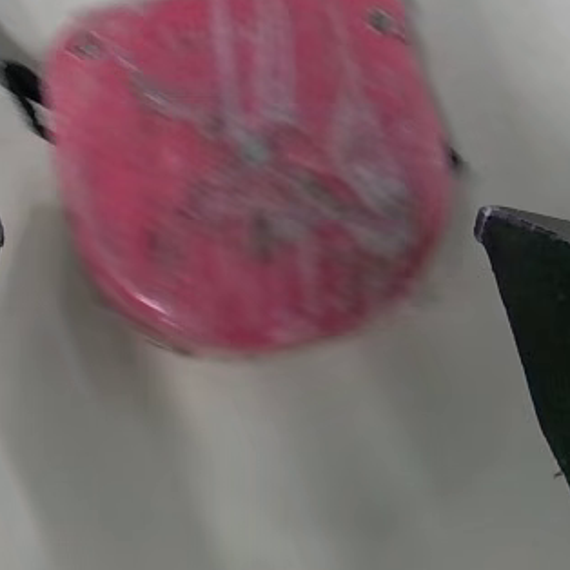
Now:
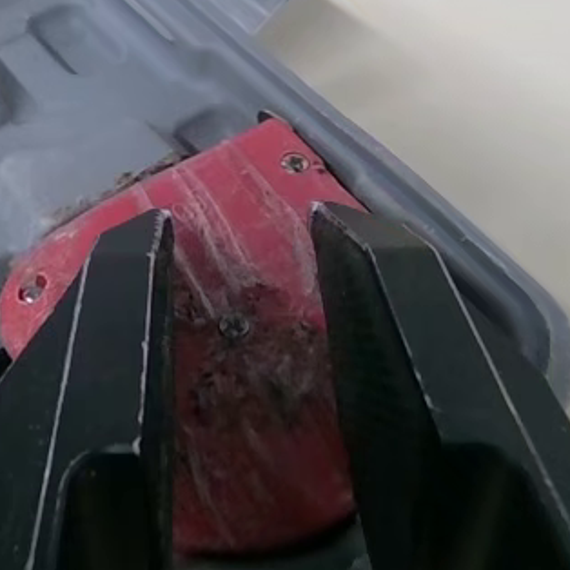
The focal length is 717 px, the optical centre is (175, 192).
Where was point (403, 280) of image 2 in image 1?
on the gripper
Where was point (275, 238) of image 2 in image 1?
moved
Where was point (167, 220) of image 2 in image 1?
on the gripper
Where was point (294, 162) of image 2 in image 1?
moved
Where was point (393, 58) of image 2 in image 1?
out of view
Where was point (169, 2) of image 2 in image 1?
out of view
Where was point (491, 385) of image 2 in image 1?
on the gripper
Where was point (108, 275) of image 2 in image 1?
on the gripper
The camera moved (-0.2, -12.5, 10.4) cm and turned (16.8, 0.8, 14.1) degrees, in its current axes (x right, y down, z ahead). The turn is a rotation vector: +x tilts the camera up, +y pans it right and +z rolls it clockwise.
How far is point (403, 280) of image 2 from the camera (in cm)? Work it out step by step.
In image 1: it moves with the camera, so can't triangulate
Estimated depth ≈ 7.4 cm
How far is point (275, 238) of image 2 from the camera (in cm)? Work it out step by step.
In image 1: it moved, so can't triangulate
Estimated depth ≈ 10.3 cm
